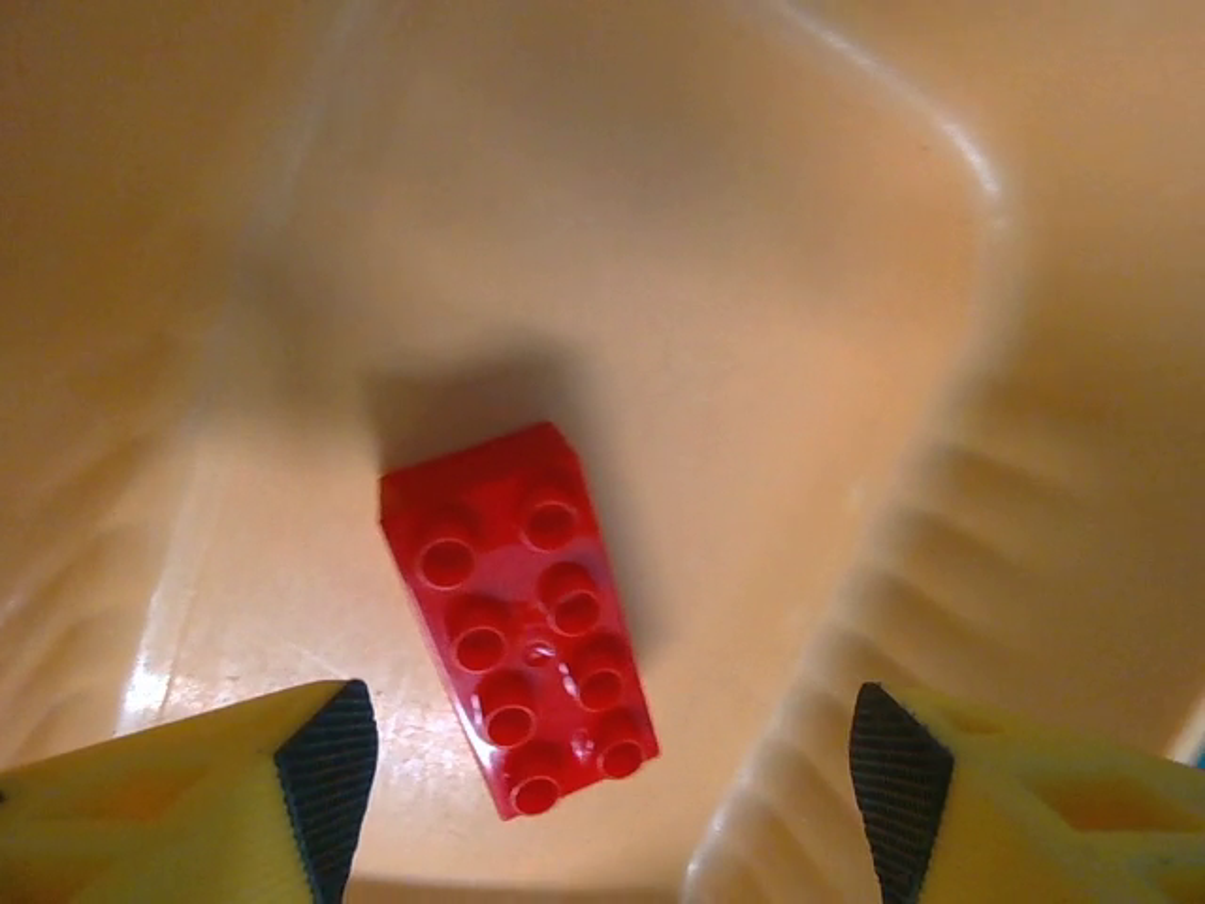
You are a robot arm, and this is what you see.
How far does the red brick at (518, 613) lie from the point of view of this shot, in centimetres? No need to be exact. about 12 cm
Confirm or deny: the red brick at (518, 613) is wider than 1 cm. yep
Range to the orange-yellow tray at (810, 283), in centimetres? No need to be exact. about 13 cm
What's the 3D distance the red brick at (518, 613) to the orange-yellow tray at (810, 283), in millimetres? about 79 mm
